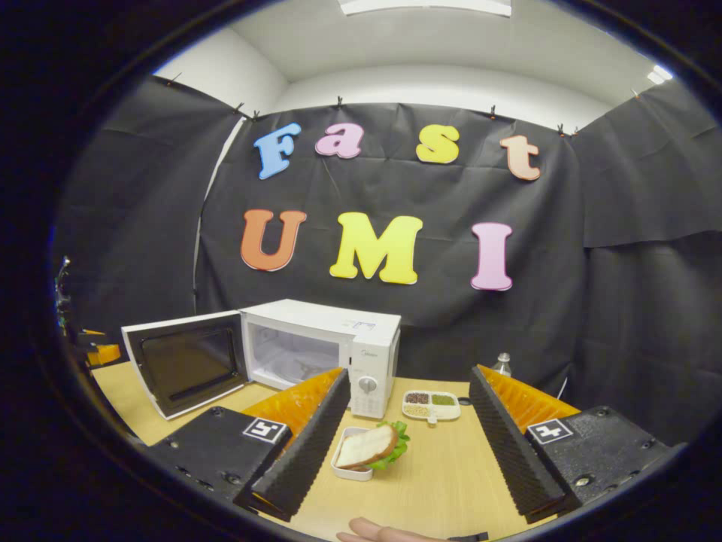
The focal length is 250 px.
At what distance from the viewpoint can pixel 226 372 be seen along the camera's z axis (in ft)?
1.728

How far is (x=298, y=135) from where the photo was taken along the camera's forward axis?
96.2cm

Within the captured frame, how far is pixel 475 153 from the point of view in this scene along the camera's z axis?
2.774 feet

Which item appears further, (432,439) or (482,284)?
(482,284)

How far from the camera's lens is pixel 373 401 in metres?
0.478

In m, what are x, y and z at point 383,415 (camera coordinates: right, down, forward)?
(0.040, 0.411, 0.501)

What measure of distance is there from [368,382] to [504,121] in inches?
53.66

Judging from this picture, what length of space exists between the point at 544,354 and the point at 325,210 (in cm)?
116.0

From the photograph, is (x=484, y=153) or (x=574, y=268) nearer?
(x=574, y=268)

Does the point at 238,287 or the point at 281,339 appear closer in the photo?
the point at 281,339

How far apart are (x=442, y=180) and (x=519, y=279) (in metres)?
0.555

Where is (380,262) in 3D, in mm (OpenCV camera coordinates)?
(74, -38, 930)

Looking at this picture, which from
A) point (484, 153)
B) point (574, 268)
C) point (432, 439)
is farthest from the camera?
point (484, 153)

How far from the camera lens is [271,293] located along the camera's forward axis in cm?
98.5

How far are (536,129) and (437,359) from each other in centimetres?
134.9

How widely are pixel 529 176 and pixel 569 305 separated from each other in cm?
65.7

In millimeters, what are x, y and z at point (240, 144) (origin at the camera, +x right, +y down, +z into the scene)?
(-648, -707, 936)

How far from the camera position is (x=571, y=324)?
0.674 metres

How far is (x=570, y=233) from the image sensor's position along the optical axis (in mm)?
701

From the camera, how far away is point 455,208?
2.837ft

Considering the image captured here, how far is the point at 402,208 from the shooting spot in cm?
92.3

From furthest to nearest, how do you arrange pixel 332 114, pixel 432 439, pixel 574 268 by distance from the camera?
pixel 332 114
pixel 574 268
pixel 432 439

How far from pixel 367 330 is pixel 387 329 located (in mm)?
64
